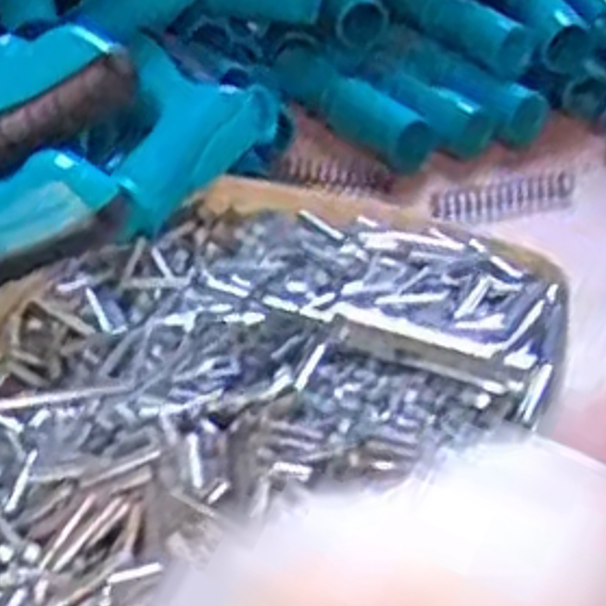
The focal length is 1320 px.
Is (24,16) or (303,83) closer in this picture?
(24,16)

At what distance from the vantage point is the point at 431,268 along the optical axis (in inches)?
22.01

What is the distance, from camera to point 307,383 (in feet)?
1.629

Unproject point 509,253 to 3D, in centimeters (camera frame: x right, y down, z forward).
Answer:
(8.8, -2.1, 56.3)

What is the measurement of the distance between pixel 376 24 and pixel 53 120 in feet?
0.963

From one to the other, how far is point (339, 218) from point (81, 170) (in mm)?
130

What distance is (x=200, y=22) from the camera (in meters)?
0.761

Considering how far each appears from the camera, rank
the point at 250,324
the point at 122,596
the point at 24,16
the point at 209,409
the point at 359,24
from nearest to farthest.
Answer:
the point at 122,596
the point at 209,409
the point at 250,324
the point at 24,16
the point at 359,24

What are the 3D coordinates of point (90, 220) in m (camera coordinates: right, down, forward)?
(-0.082, -0.032, 0.504)

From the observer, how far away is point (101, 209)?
1.662 feet

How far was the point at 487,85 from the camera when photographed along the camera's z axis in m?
0.744

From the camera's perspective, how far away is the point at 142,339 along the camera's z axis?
0.525m

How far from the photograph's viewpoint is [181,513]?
393mm

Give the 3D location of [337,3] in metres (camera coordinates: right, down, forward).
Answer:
(0.020, -0.172, 0.757)

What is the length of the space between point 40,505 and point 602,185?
405 mm

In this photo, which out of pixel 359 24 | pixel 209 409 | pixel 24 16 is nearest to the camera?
pixel 209 409

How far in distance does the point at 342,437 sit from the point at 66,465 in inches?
3.62

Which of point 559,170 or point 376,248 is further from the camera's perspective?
point 559,170

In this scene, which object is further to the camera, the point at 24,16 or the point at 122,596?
the point at 24,16

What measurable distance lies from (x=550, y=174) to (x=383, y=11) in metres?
0.144

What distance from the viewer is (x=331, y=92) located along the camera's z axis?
76.4 cm

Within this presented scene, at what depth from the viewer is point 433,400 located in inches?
18.97

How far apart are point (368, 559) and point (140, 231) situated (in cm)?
34.1
